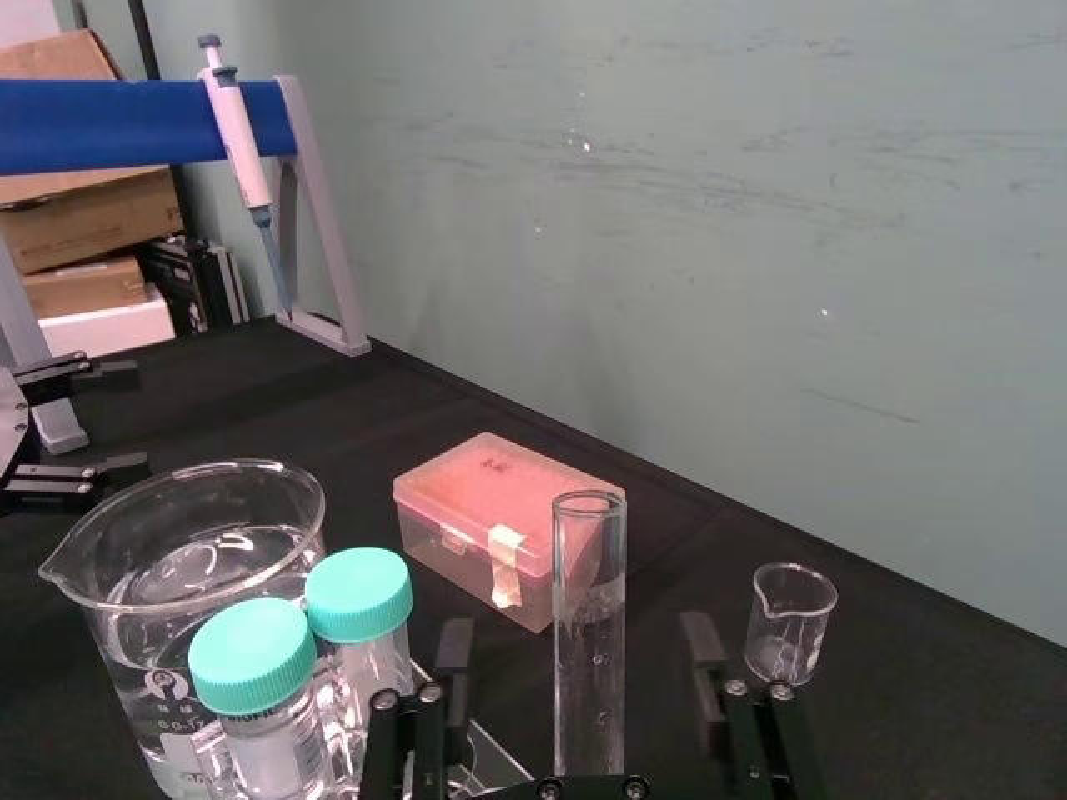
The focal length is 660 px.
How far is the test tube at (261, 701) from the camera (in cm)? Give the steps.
Actual span ≈ 2.9 cm
Edge pixels: (210, 708), (312, 695)
Apparent span = √((312 − 210)² + (708 − 695)²) = 103 px
Depth = focal length × actual span / apparent span = 660 × 2.9 / 103 = 18.6 cm
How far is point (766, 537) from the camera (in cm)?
43.6
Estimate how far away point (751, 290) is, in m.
0.72
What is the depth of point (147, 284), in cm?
174.2
